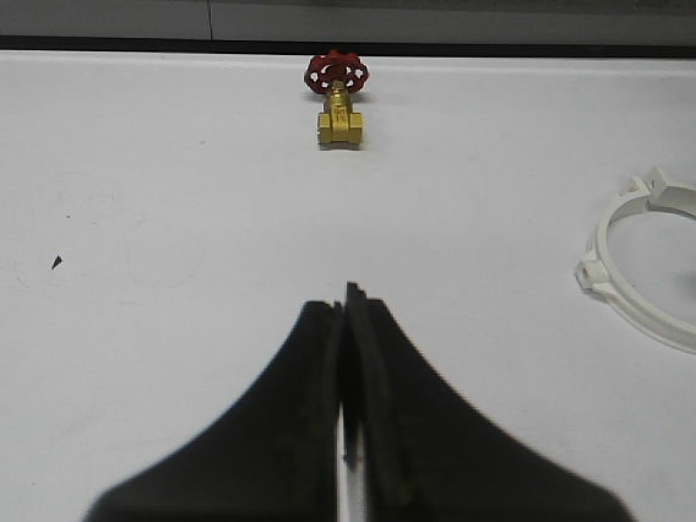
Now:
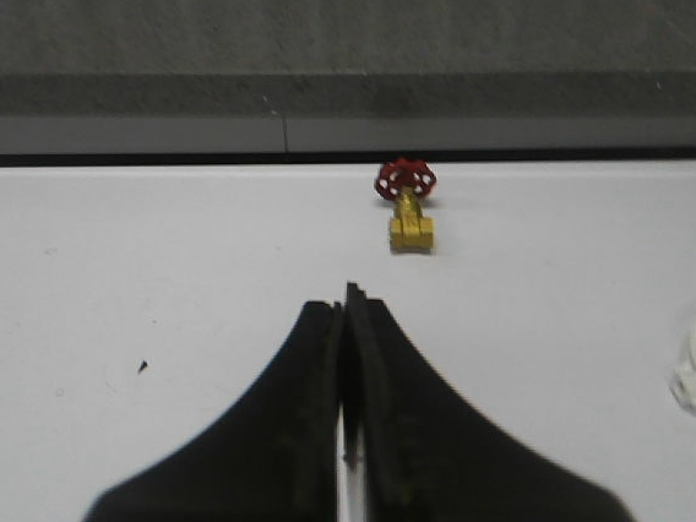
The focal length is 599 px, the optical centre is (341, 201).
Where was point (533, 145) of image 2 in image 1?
[469, 41]
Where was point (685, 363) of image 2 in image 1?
[591, 252]
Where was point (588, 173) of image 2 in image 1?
[521, 71]
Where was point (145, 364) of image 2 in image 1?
[59, 259]
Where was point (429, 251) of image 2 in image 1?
[357, 147]
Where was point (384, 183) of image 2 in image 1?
[314, 76]
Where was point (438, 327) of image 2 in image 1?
[363, 223]
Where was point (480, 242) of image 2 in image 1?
[410, 139]
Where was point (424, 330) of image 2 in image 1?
[349, 225]
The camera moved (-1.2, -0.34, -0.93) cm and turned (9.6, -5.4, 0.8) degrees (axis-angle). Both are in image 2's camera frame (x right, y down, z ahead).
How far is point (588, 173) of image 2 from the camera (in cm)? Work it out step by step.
In image 1: (521, 71)
Lens distortion: small
Corrected for the turn = (521, 71) rotated by (-9.6, 5.4, -0.8) degrees = (579, 168)
Parallax in x = 579 − 588 = -9 px, too small to triangulate
Estimated depth ≈ 55.8 cm
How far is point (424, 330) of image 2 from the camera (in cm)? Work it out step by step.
In image 1: (349, 225)
Lens distortion: small
Corrected for the turn = (349, 225) rotated by (-9.6, 5.4, -0.8) degrees = (408, 327)
Parallax in x = 408 − 424 = -16 px
Pixels from centre = 408 − 341 = 67 px
Depth = (focal length × move right − pixels from centre × move ahead) ÷ parallax = (599 × (-1.2) − 67 × (-0.93)) ÷ (-16) = (-718.8 − (-62.31)) ÷ (-16) = -656.49 ÷ (-16) = 41.0 cm
